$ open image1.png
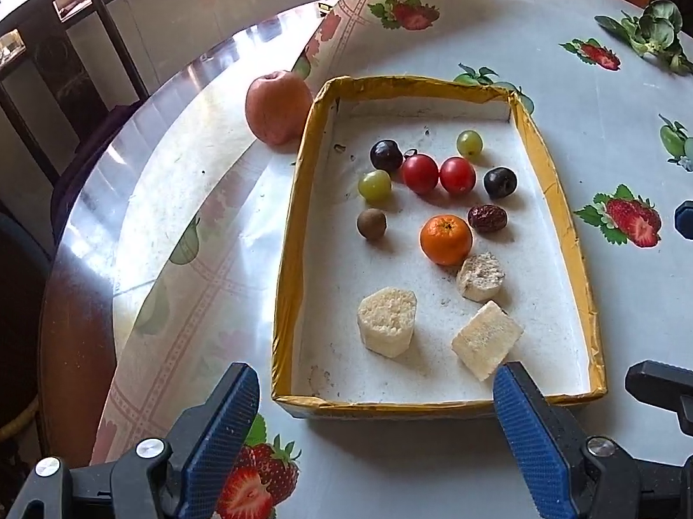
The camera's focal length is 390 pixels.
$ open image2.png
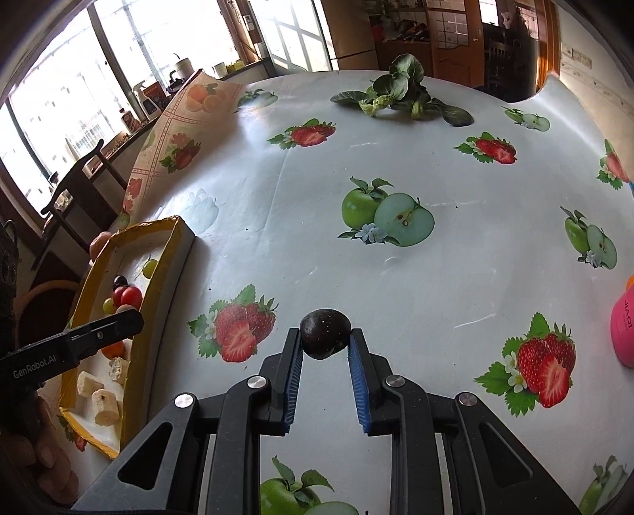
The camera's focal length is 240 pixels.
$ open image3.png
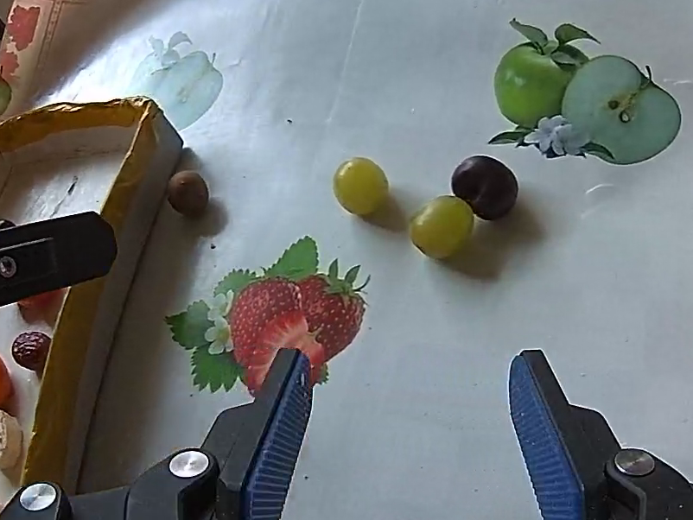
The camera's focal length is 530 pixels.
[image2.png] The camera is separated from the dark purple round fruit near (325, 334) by 11 centimeters.
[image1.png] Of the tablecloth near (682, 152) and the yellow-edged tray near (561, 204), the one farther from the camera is the tablecloth.
